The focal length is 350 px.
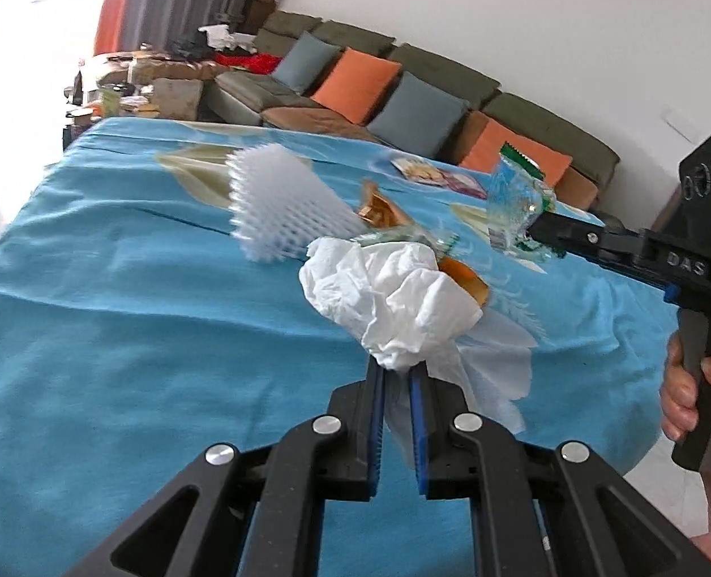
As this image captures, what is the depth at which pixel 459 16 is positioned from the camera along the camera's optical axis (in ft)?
4.605

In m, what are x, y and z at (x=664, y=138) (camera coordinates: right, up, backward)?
(1.320, 0.640, -0.949)

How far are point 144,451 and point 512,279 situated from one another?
0.908ft

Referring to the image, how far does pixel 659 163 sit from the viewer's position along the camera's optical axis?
1005 millimetres

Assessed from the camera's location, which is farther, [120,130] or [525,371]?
[120,130]

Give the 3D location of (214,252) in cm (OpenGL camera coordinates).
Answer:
(-7.8, 1.9, -18.0)

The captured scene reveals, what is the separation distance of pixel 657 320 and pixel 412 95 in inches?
56.02

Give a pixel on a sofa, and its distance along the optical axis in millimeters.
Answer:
(392, 82), 1467 millimeters

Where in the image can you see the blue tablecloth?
[109, 354]

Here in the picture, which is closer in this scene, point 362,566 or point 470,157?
point 362,566

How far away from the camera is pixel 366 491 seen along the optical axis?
0.220 ft

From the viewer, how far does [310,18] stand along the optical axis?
6.180 feet

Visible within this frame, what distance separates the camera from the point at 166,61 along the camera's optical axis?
5.235 ft

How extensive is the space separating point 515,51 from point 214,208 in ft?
5.814

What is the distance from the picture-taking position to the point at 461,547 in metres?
0.105

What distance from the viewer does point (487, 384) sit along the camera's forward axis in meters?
0.175

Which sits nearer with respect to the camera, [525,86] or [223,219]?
[223,219]

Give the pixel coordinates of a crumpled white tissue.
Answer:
(392, 306)

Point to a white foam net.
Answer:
(285,201)

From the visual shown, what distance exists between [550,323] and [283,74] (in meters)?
2.072

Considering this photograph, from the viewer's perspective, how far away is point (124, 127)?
258 millimetres
